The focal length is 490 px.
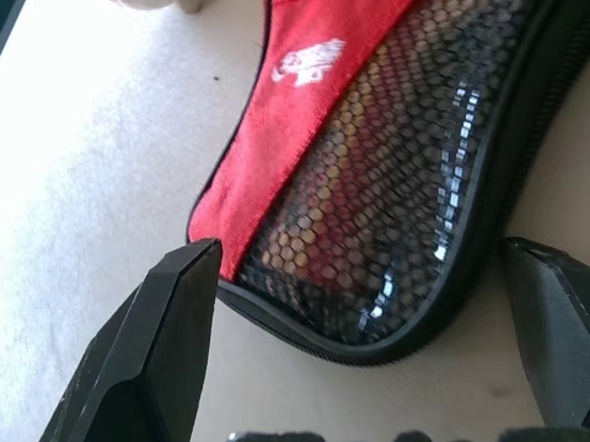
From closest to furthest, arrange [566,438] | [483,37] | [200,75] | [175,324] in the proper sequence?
[566,438], [175,324], [483,37], [200,75]

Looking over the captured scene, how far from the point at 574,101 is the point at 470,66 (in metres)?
0.030

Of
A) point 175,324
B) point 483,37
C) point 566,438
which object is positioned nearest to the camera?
point 566,438

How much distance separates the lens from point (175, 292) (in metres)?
0.091

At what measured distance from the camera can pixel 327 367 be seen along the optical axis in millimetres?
152

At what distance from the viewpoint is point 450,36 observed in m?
0.130

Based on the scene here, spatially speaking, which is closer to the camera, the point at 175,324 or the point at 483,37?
the point at 175,324

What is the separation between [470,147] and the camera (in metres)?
0.116

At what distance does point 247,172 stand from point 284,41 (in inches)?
2.14

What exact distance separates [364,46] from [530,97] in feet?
0.174

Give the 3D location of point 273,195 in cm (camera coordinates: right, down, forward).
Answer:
(-0.6, -0.8, 14.9)

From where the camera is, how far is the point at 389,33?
143 millimetres

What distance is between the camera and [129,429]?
76mm

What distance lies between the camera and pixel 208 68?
26.3 cm

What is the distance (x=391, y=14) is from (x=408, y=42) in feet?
0.043

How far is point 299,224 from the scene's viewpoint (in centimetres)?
14.0

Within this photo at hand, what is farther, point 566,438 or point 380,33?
point 380,33

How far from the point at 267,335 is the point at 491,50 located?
0.117 metres

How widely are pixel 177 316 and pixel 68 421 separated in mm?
26

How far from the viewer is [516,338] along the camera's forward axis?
4.56 inches

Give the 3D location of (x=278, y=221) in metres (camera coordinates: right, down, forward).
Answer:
(-0.005, 0.000, 0.146)

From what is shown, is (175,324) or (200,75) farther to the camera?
(200,75)

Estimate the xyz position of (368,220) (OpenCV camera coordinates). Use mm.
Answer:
(19, 0, 128)
